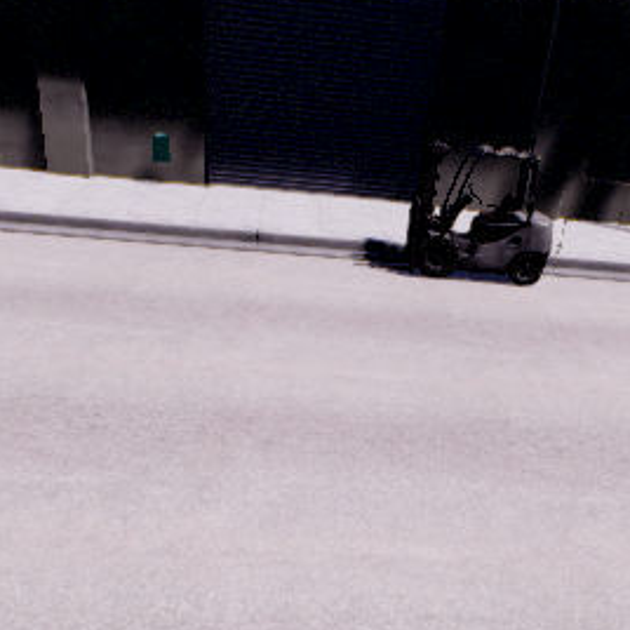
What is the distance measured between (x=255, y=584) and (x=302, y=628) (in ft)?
2.01

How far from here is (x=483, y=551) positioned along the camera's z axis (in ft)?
20.3

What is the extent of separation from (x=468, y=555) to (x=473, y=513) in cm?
69

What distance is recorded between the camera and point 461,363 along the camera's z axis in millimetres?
10325

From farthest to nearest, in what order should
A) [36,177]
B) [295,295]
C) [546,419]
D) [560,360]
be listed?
[36,177] > [295,295] > [560,360] > [546,419]

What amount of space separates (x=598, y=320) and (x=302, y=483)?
24.8ft

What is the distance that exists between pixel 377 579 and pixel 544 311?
8.18m

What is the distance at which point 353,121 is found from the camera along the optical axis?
18.7m

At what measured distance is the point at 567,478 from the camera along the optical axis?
7502mm

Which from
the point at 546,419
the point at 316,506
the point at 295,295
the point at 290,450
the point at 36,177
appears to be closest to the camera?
the point at 316,506

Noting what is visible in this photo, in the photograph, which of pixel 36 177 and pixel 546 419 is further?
pixel 36 177

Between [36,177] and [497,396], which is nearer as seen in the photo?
[497,396]

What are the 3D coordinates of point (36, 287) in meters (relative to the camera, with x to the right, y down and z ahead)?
(-4.09, -0.26, 11.84)

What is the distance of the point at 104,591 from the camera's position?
5.45m

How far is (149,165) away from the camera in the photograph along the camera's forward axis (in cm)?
1864

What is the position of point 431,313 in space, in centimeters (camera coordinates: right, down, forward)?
(190, 7, 1223)

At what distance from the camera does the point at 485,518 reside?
6692mm

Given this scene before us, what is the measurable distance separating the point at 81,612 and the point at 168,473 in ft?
6.55

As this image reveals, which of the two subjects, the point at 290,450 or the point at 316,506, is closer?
the point at 316,506

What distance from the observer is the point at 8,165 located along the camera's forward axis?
731 inches

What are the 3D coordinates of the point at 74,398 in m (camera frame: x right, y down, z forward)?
(-2.62, 0.99, 8.46)

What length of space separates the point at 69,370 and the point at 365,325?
171 inches

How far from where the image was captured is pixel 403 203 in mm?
19175
